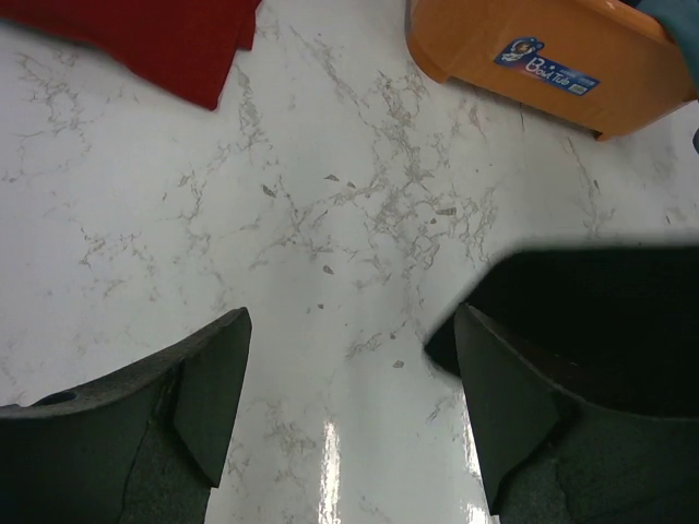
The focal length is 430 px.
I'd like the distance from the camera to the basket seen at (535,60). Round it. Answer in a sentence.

The z-distance from the camera to the basket seen at (535,60) is 43 centimeters.

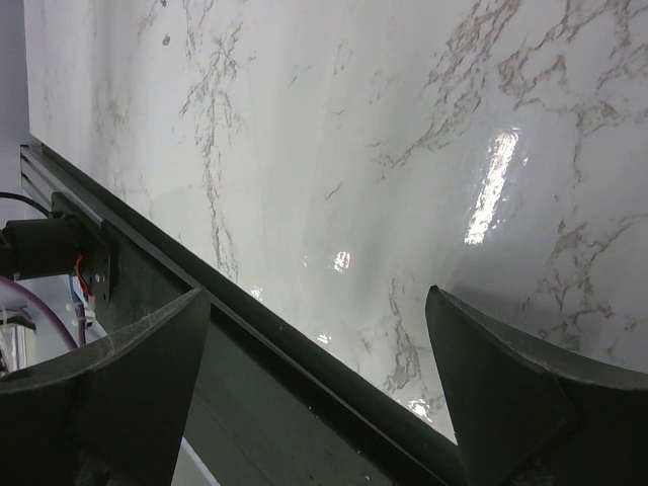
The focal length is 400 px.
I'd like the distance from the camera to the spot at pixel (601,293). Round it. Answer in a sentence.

The z-distance from the camera to the spot at pixel (601,293) is 12 centimeters.

